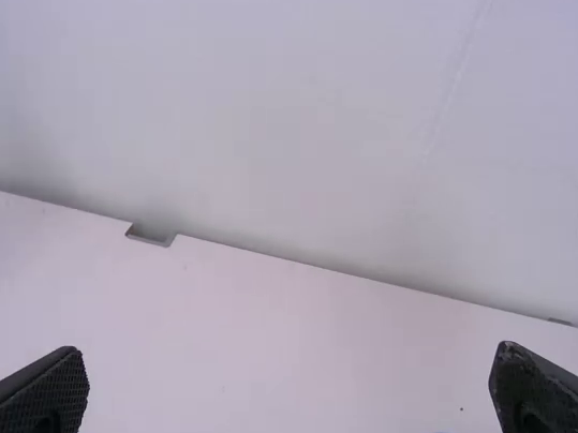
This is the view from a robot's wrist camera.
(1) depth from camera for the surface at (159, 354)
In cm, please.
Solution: About 44.0 centimetres from the camera.
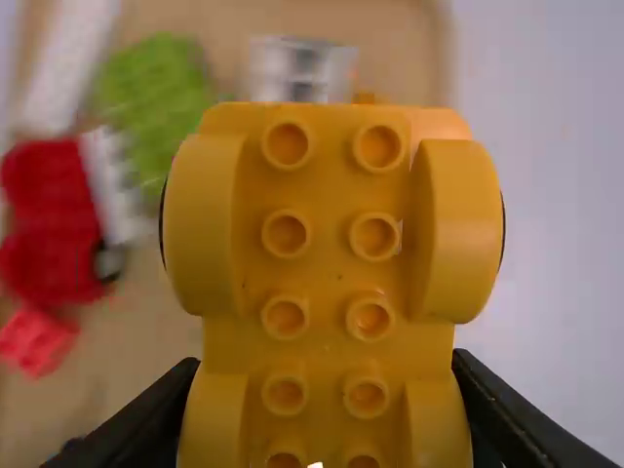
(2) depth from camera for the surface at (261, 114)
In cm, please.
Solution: About 7.3 centimetres from the camera.
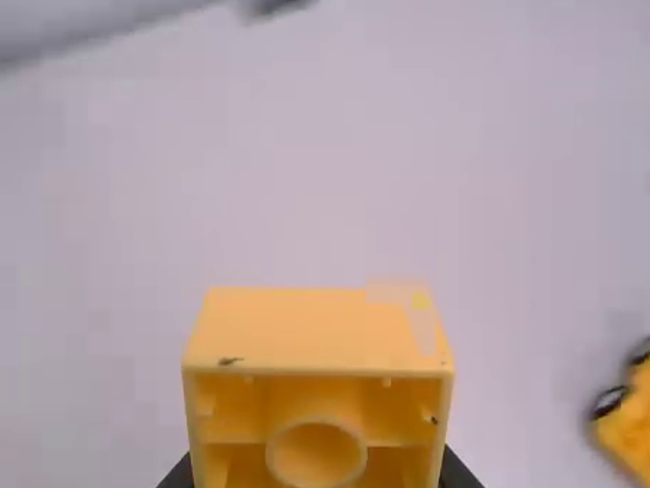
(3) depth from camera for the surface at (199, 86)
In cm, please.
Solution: About 39.6 centimetres from the camera.
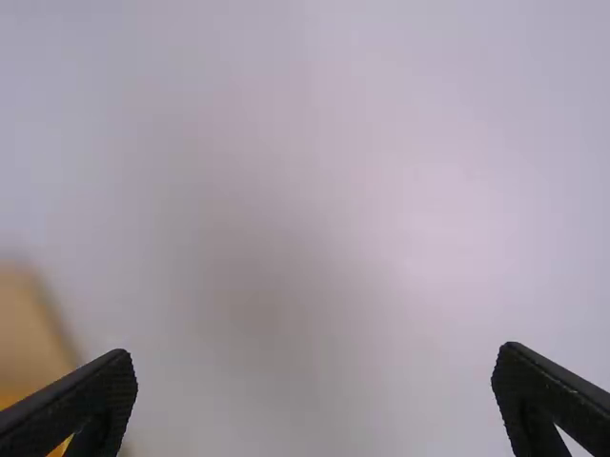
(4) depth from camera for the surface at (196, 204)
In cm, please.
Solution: About 23.3 centimetres from the camera.
